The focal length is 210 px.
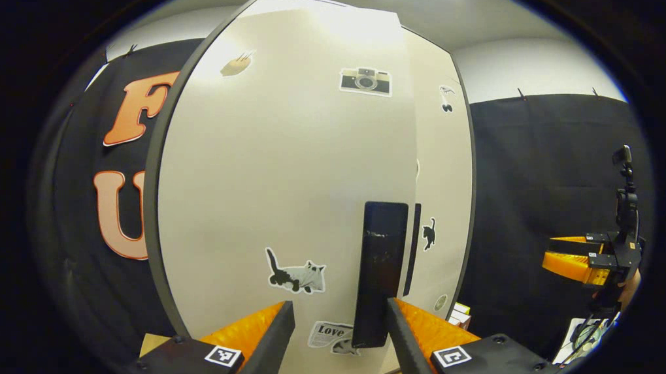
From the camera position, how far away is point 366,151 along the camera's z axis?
0.145m

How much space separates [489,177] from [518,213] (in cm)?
25.2

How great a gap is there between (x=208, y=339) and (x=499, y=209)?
1095 mm

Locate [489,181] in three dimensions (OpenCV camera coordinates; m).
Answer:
(0.767, -0.052, 0.820)

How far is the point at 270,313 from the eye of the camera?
0.336 feet

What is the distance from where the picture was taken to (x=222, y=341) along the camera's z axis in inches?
2.43

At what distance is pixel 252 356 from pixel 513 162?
1141 mm

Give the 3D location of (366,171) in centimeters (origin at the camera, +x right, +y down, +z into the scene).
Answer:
(2.3, -1.2, 14.4)

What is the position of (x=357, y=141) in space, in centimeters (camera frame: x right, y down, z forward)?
(1.7, -3.7, 14.4)

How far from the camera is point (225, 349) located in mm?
52

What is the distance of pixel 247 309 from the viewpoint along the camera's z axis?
126 millimetres

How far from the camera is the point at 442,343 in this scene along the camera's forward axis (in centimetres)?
5.9

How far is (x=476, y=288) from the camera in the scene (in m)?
0.754

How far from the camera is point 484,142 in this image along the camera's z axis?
2.826 ft

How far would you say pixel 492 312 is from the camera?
25.10 inches
